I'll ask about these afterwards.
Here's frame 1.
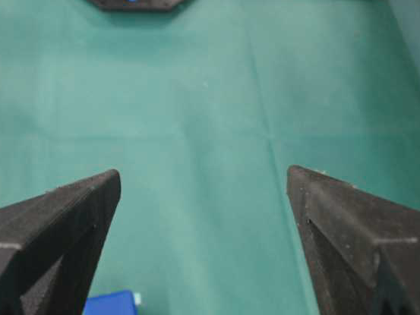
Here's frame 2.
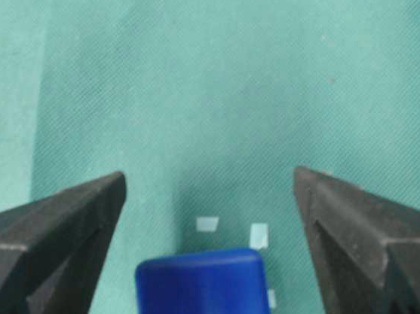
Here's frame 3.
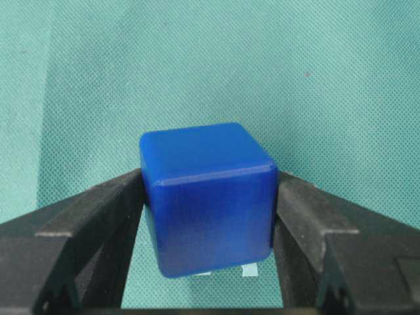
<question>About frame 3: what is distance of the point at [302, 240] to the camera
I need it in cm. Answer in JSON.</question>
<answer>{"answer_cm": 10.8}</answer>
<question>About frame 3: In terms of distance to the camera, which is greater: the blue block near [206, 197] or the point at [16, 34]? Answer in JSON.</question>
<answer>{"answer": "point at [16, 34]"}</answer>
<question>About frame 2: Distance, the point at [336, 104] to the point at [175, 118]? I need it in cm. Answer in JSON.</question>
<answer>{"answer_cm": 6.9}</answer>
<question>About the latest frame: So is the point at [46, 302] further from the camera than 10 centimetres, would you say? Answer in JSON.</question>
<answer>{"answer": false}</answer>
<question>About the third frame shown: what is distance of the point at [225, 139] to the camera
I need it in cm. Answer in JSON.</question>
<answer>{"answer_cm": 13.8}</answer>
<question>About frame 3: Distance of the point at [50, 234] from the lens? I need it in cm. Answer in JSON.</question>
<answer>{"answer_cm": 9.0}</answer>
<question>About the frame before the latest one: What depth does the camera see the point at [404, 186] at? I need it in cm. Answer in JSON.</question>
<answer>{"answer_cm": 20.7}</answer>
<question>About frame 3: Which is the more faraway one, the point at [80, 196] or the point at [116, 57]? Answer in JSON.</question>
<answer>{"answer": "point at [116, 57]"}</answer>
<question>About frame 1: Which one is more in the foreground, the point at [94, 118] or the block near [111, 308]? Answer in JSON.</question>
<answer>{"answer": "block near [111, 308]"}</answer>
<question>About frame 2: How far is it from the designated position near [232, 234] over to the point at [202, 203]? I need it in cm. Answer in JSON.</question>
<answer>{"answer_cm": 1.8}</answer>
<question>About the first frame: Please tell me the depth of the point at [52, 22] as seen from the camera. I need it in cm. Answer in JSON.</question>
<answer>{"answer_cm": 59.0}</answer>
